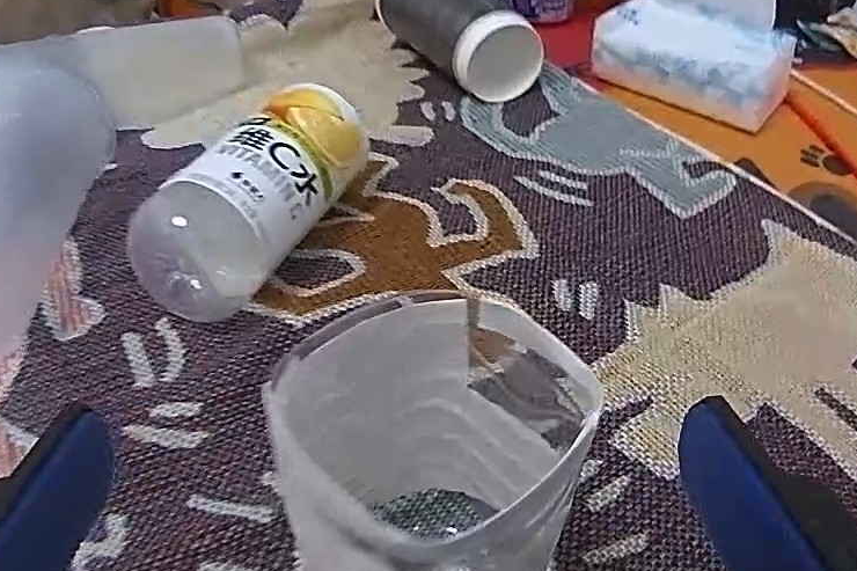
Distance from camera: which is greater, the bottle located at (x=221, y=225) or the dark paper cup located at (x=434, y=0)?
the dark paper cup

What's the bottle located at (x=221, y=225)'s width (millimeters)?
57 mm

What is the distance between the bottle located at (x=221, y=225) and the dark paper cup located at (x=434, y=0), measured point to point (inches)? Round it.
11 in

